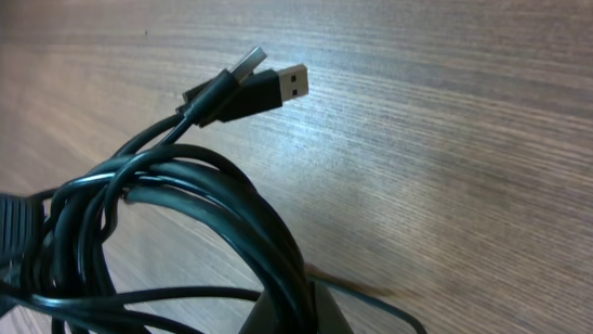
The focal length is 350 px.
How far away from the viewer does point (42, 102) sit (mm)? 502 millimetres
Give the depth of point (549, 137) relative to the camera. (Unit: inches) 6.5 inches
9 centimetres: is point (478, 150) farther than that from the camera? yes
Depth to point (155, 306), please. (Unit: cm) 30.1 centimetres
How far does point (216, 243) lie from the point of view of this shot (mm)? 273 millimetres
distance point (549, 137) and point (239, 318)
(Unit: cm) 21.9 centimetres
